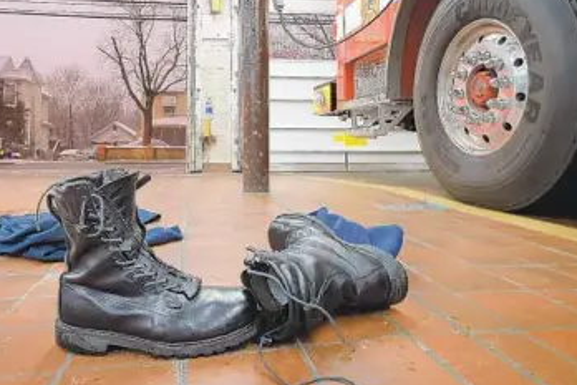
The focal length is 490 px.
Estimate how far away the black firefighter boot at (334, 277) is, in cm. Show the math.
Edges: (256, 308), (399, 260)
Real size ≈ 33.5 cm
Size in pixels = √((399 - 256)² + (308 - 260)²) = 151 px
Distance from the camera = focal length · real size / size in pixels = 490 · 33.5 / 151 = 108.7 cm
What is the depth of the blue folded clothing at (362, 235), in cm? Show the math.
Edges: (309, 214), (403, 243)
Real size ≈ 32.0 cm
Size in pixels = √((403 - 309)² + (243 - 214)²) = 98 px
Distance from the camera = focal length · real size / size in pixels = 490 · 32.0 / 98 = 160.0 cm
